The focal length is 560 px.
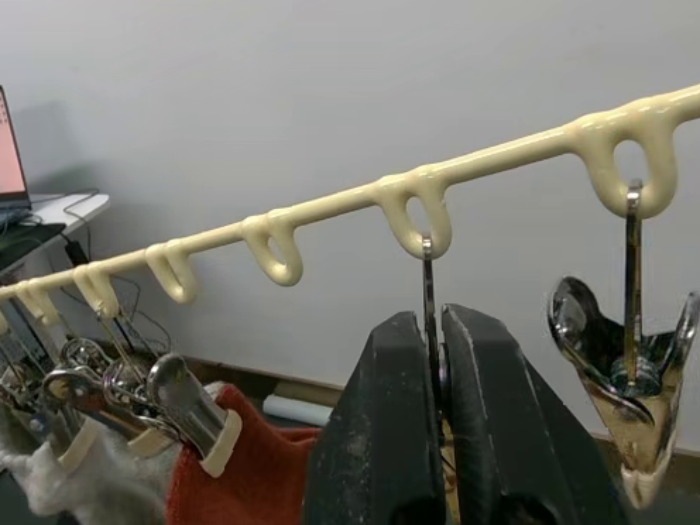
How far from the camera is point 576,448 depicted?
0.07 metres

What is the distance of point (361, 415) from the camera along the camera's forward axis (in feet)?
0.23

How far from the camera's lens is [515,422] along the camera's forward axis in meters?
0.07

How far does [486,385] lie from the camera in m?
0.07

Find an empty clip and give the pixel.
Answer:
[428,339]

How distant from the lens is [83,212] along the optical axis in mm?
1052

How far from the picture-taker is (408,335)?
85 millimetres

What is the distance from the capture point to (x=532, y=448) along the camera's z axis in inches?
2.50
